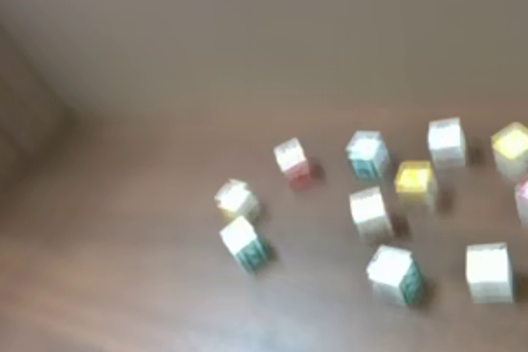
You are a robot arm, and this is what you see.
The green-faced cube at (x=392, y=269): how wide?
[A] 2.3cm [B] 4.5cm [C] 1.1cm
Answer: B
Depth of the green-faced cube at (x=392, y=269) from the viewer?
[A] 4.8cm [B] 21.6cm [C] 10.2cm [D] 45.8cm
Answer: D
